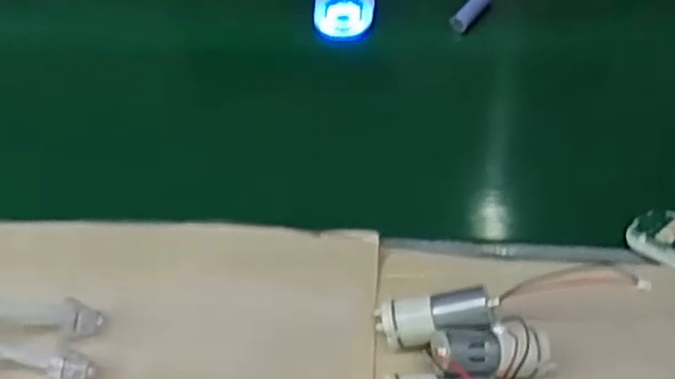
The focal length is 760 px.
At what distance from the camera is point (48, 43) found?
29.05 inches

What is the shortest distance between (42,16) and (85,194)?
0.577 feet

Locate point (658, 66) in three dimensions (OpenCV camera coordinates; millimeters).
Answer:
(527, -201, 1274)

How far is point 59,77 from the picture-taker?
74.6cm

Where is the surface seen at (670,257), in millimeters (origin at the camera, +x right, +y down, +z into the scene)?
(200, 41, 459)

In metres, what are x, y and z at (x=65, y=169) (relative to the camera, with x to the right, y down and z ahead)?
(-0.270, -0.020, 0.752)

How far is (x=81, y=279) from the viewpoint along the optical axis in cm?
44.4

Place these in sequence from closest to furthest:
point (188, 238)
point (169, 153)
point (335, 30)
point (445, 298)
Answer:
1. point (445, 298)
2. point (188, 238)
3. point (335, 30)
4. point (169, 153)

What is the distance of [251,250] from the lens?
1.551ft

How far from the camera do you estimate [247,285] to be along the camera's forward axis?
0.469 meters

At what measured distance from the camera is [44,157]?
0.738 m

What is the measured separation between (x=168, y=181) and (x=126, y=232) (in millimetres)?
359

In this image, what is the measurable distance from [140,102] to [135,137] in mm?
37

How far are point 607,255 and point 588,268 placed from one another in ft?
0.306

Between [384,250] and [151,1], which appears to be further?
[151,1]

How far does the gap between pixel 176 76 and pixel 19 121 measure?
0.556ft

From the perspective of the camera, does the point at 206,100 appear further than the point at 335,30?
Yes

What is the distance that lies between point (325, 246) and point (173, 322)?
104 mm

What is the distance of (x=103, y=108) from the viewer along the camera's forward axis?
2.540ft

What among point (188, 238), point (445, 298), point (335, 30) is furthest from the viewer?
point (335, 30)

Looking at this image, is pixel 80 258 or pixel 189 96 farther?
pixel 189 96

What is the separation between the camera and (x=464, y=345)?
39.1cm

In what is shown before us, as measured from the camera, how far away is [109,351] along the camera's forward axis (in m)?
0.429
